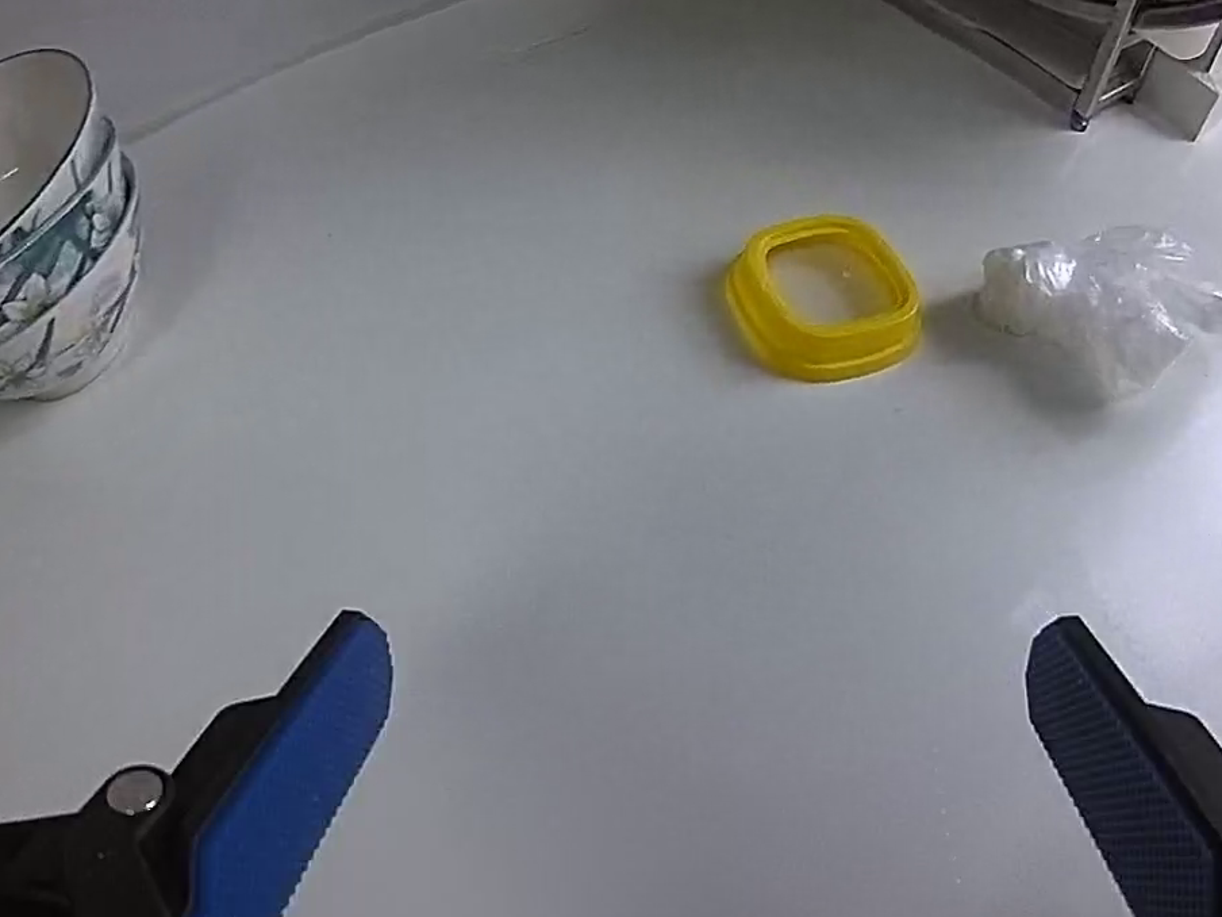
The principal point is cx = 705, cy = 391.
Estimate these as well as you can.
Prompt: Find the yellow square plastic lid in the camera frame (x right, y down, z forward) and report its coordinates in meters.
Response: (0.034, -0.015, 0.293)

